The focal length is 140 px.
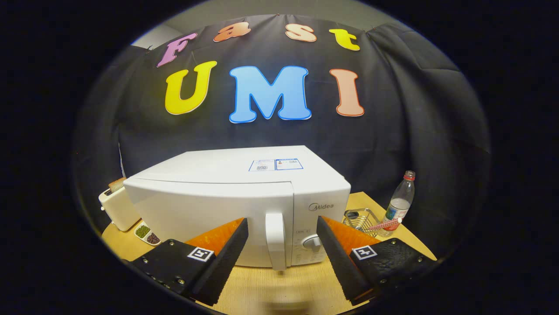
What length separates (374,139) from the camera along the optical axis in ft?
1.929

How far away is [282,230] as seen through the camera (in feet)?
0.448

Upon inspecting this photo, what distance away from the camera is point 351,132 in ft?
1.930

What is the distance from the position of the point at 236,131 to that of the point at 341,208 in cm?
53.5

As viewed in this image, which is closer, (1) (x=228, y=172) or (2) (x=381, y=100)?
(1) (x=228, y=172)

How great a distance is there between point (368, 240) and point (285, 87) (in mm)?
628

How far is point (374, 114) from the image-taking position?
0.564 metres

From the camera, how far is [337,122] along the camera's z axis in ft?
1.909

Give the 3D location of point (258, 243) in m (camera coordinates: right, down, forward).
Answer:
(-0.036, 0.130, 0.171)

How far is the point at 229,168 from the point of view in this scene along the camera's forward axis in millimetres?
213

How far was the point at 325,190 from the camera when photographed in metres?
0.145

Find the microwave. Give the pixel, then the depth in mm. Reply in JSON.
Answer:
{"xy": [236, 197], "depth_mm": 141}

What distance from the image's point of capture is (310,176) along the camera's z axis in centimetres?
17.8

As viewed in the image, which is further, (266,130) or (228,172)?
(266,130)

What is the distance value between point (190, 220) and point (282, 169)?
0.527 ft

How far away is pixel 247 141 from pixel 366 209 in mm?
514

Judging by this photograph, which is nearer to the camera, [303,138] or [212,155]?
[212,155]

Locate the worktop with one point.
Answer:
(279, 284)

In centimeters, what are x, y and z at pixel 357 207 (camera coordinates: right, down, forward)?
(25.3, 17.3, 42.5)
